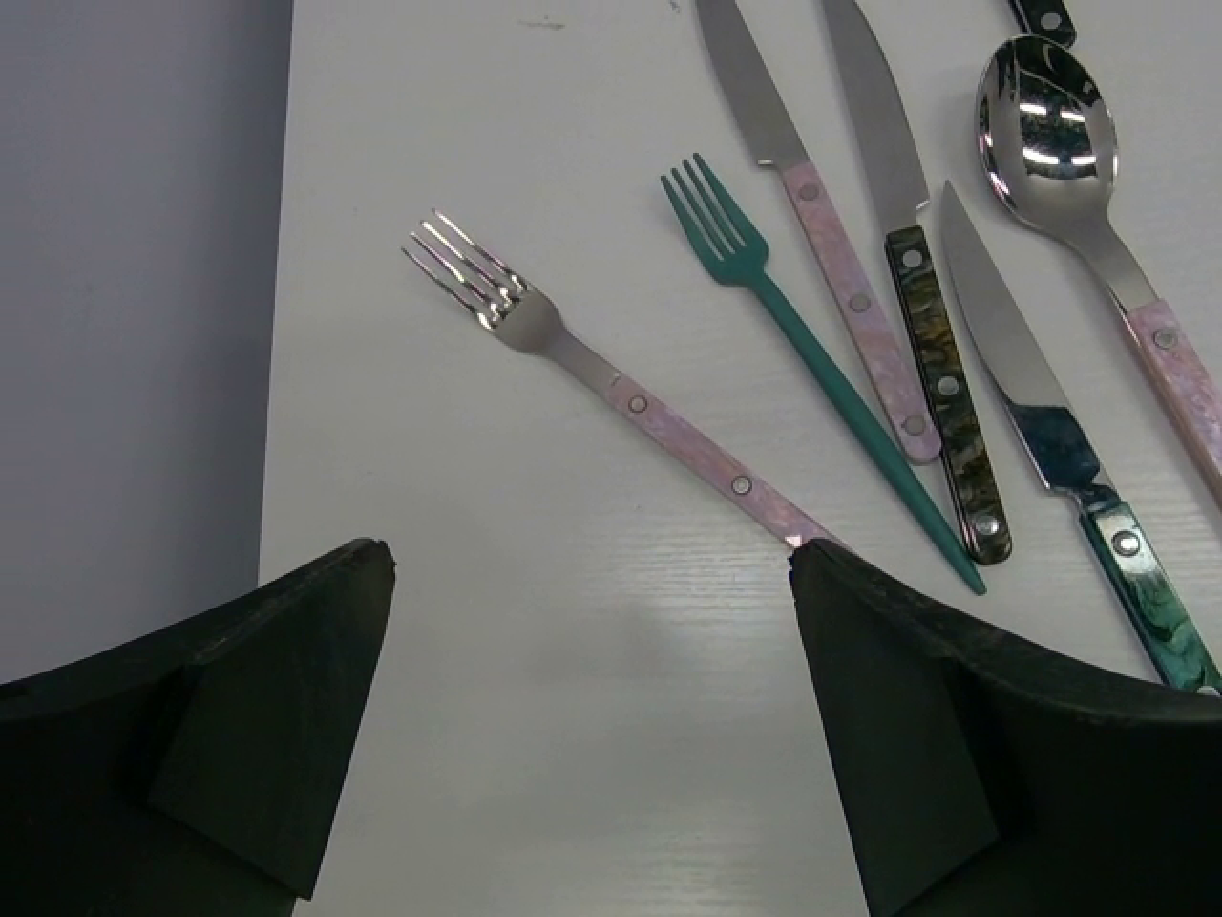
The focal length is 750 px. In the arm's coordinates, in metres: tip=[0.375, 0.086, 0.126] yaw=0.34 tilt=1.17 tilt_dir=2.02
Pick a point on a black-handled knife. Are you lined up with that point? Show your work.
Black-handled knife: at (875, 106)
Spot straight below the gripper: (686, 599)
Offset right in the image ~ 0.078 m
Offset up in the image ~ 0.173 m
Image right, in the arm's axes = (cos(yaw), sin(yaw)) = (cos(0.34), sin(0.34)) = (0.943, 0.333)
Image up, in the arm's axes = (-sin(yaw), cos(yaw)) = (-0.333, 0.943)
Move = offset right * image right + offset up * image up = 0.078 * (0.943, 0.333) + 0.173 * (-0.333, 0.943) = (0.016, 0.189) m
New position = tip + move = (0.375, 0.086) + (0.016, 0.189) = (0.391, 0.275) m
Length of the move = sqrt(0.016**2 + 0.189**2) = 0.190 m
Lined up (within 0.02 m)? 0.190 >= 0.02, so no
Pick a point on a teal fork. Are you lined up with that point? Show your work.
Teal fork: at (732, 249)
Spot straight below the gripper: (686, 599)
Offset right in the image ~ 0.023 m
Offset up in the image ~ 0.123 m
Image right, in the arm's axes = (cos(yaw), sin(yaw)) = (cos(0.34), sin(0.34)) = (0.943, 0.333)
Image up, in the arm's axes = (-sin(yaw), cos(yaw)) = (-0.333, 0.943)
Move = offset right * image right + offset up * image up = 0.023 * (0.943, 0.333) + 0.123 * (-0.333, 0.943) = (-0.019, 0.124) m
New position = tip + move = (0.375, 0.086) + (-0.019, 0.124) = (0.356, 0.210) m
Length of the move = sqrt((-0.019)**2 + 0.124**2) = 0.125 m
Lined up (within 0.02 m)? 0.125 >= 0.02, so no
